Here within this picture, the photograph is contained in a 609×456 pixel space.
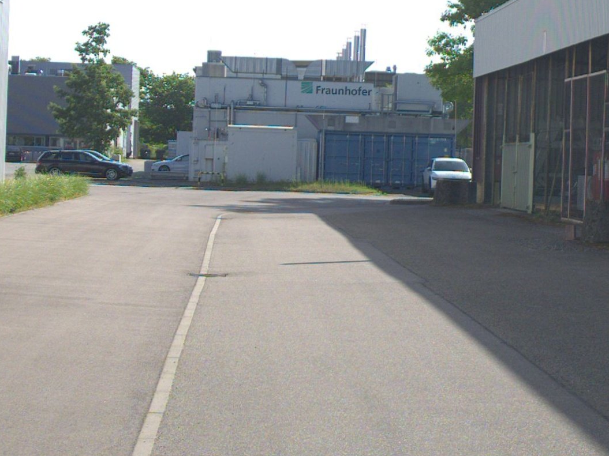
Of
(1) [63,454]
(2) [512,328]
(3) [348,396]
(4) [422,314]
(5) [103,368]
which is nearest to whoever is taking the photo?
(1) [63,454]

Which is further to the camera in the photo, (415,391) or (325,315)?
(325,315)

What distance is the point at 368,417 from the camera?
11.5 meters

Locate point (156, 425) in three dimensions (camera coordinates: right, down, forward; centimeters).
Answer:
(-83, 110, 1107)

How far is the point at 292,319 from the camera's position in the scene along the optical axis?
18.3 m

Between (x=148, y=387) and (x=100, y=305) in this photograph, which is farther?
(x=100, y=305)

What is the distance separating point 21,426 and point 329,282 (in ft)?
42.7

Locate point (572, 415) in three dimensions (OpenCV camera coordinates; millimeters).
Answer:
(1551, 1077, 11504)

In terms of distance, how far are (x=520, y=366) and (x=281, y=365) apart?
5.53ft

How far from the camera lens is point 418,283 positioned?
74.9 feet

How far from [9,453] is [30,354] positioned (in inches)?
175

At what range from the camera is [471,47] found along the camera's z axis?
70.6 meters

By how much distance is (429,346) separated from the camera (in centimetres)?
1547

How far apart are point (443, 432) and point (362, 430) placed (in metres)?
0.46

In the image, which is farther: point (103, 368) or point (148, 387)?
point (103, 368)

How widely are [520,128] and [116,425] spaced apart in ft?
166

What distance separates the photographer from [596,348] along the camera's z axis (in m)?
15.3

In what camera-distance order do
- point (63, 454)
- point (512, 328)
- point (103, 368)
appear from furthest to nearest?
point (512, 328) > point (103, 368) > point (63, 454)

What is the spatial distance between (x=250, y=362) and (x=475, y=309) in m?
5.30

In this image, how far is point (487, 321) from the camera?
1758 cm

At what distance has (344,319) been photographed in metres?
18.1

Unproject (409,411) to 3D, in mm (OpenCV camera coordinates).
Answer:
(619, 1075, 11730)

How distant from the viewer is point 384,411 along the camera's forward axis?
11675 mm
